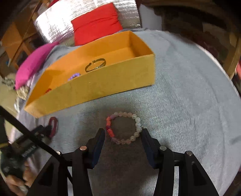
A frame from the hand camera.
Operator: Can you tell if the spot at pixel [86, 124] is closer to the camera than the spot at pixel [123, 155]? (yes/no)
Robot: No
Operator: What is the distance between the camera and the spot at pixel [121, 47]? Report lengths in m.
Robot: 0.263 meters
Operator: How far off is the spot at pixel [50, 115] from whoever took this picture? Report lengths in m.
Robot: 0.190 meters
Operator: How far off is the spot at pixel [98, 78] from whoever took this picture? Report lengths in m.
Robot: 0.131 meters
